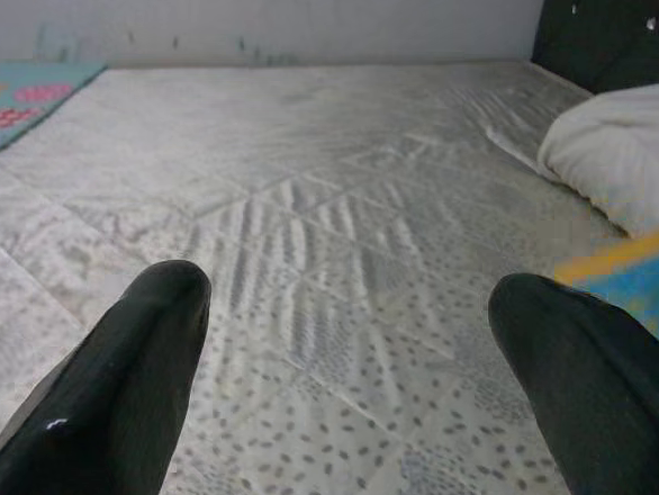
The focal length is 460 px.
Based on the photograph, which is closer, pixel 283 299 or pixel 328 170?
pixel 283 299

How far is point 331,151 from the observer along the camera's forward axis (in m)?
0.814

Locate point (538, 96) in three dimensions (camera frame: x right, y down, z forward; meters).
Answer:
(0.495, -0.359, 1.089)

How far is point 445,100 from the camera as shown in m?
1.060

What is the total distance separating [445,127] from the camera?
3.031 ft

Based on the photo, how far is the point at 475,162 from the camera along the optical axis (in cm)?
78.7

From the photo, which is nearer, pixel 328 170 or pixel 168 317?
pixel 168 317

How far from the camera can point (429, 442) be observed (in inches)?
13.56

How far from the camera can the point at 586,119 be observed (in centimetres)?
66.3

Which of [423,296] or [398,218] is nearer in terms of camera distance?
[423,296]

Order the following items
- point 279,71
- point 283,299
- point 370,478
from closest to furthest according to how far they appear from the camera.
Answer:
point 370,478 < point 283,299 < point 279,71

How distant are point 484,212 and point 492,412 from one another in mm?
342

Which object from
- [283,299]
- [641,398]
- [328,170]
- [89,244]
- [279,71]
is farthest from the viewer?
[279,71]

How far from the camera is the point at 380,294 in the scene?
0.488m

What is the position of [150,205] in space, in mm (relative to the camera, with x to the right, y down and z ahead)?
(-258, -61, 652)

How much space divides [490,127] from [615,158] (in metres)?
0.370

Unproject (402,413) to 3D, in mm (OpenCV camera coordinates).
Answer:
(58, 134, 366)

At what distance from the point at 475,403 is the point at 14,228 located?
606 millimetres

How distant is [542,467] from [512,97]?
953 mm

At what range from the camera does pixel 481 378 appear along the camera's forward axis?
39.6 centimetres

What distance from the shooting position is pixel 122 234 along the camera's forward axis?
0.587 m

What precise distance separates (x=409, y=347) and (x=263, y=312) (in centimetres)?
14.9

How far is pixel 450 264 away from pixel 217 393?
0.985 ft
